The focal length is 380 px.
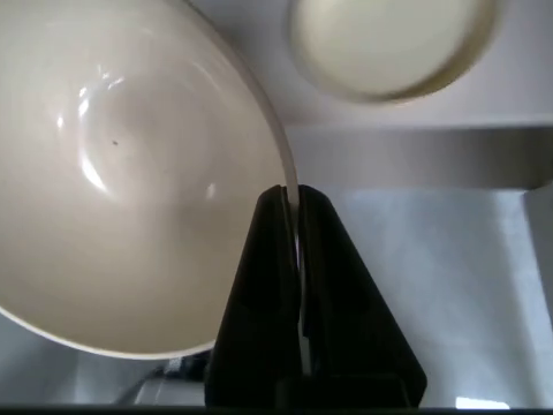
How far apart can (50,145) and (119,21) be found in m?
0.07

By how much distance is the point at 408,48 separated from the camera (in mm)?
301

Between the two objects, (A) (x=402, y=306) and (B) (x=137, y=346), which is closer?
(B) (x=137, y=346)

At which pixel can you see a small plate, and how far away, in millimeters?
[387, 40], 306 millimeters

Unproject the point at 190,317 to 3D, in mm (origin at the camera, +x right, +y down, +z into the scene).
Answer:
(-35, 46, 155)

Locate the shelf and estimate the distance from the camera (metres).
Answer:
(543,92), 0.272 metres

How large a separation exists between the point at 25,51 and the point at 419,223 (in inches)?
24.68

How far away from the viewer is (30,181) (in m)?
0.17

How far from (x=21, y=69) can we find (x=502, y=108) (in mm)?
299

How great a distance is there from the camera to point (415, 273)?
655 millimetres

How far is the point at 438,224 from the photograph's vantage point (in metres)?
0.65

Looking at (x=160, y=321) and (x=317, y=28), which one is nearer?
(x=160, y=321)

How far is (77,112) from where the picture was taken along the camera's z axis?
0.17m

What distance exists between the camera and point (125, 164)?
0.580ft

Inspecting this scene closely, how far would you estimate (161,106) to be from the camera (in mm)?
161

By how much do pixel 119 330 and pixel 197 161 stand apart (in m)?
0.08

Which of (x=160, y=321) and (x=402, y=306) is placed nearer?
(x=160, y=321)

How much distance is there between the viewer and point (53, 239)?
172 millimetres

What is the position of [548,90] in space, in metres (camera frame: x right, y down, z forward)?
(0.194, -0.083, 0.271)
